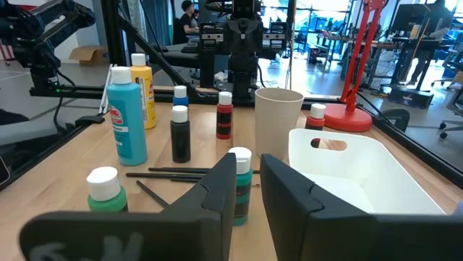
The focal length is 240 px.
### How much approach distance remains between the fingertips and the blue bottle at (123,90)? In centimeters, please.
24.9

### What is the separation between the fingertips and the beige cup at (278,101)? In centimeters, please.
30.9

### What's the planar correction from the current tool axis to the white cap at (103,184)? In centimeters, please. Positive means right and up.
[-11.2, -5.1]

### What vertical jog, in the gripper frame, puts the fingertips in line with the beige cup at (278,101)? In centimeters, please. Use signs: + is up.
-3.8

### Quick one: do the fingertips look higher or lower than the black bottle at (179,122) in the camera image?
Lower.

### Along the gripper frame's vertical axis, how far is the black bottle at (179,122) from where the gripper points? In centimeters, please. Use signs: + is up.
-6.8

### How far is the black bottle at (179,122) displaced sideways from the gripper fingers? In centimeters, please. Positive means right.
-9.5

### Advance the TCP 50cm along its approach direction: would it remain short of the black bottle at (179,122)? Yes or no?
No.

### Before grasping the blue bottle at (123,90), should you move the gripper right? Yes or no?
No.

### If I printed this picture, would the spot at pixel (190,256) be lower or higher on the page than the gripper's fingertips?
Lower.

